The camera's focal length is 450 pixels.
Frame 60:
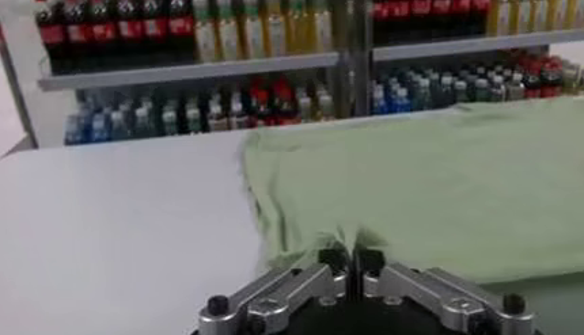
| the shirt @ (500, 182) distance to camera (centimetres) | 44.3 |
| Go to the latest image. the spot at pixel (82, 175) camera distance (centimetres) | 53.3 |
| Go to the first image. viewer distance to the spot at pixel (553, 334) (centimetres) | 27.7 |
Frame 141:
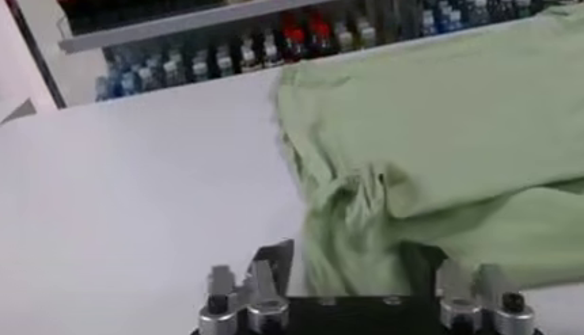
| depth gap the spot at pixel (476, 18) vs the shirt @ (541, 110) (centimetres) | 94.8 |
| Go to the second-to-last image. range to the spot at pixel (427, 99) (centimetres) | 149.3 |
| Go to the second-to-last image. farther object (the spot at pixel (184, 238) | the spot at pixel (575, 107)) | spot at pixel (575, 107) |
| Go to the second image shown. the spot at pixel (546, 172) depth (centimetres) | 25.7 |
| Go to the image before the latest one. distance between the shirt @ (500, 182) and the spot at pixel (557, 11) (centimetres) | 132.9 |
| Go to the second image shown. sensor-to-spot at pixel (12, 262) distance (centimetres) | 29.1 |
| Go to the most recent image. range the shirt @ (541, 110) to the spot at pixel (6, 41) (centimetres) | 218.0 |
